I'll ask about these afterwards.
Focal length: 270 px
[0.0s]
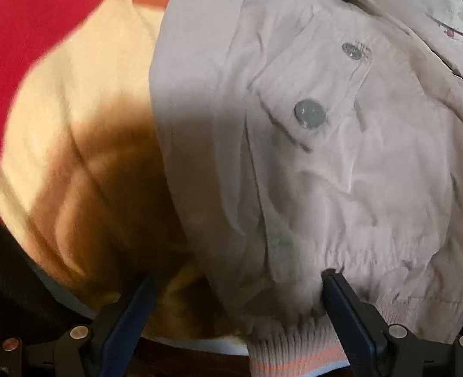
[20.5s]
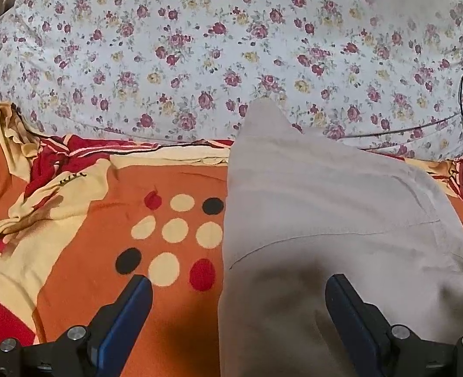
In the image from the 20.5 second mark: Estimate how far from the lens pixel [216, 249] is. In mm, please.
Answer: Estimated at 248 mm.
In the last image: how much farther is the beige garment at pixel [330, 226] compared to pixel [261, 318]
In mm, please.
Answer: Depth difference is 49 mm.
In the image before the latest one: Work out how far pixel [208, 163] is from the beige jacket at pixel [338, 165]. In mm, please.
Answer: roughly 61 mm
